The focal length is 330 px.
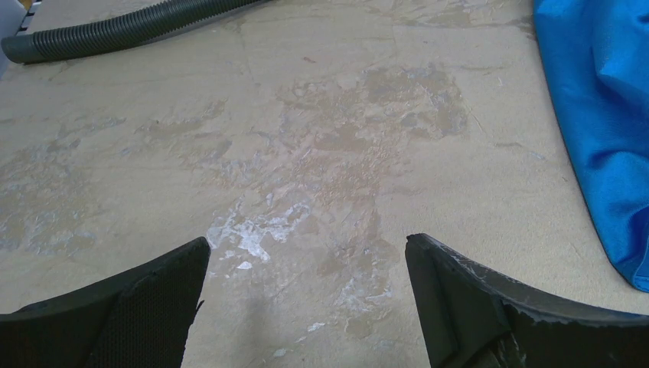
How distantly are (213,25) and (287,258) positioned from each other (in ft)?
0.833

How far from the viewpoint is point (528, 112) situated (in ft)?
0.794

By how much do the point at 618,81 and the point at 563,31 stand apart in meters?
0.062

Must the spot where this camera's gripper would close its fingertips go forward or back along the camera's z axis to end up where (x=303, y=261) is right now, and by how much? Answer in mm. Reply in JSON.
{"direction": "forward", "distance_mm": 45}

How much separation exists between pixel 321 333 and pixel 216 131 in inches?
6.45

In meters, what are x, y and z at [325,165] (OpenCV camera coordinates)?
(-0.003, -0.015, 0.228)

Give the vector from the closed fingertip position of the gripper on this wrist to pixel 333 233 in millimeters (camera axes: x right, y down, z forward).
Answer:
(10, 3, 53)

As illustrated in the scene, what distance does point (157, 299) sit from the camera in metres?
0.101

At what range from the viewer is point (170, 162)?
0.237m

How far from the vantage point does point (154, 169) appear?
0.771ft

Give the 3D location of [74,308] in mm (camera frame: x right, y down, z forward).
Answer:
(-55, 26, 70)

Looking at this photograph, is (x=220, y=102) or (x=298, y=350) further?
(x=220, y=102)

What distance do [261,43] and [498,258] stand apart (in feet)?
0.864

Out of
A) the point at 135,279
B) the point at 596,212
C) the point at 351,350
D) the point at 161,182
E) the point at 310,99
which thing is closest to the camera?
the point at 135,279

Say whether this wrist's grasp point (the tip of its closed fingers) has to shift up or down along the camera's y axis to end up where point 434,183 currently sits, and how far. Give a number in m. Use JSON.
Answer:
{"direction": "up", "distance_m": 0.027}

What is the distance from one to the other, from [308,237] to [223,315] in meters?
0.064

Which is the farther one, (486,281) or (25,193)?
(25,193)

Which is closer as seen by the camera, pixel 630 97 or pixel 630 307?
pixel 630 307

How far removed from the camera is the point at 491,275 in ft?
0.336

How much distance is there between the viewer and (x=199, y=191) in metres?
0.223

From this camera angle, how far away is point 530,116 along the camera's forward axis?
0.240 m

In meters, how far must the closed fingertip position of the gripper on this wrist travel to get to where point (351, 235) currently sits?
0.056

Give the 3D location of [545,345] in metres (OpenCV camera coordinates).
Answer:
(0.041, 0.030, 0.062)

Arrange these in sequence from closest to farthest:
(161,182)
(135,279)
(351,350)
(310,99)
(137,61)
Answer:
(135,279), (351,350), (161,182), (310,99), (137,61)

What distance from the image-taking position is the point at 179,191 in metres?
0.224

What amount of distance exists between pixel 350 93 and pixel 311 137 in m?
0.053

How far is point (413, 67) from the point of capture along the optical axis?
27.5 cm
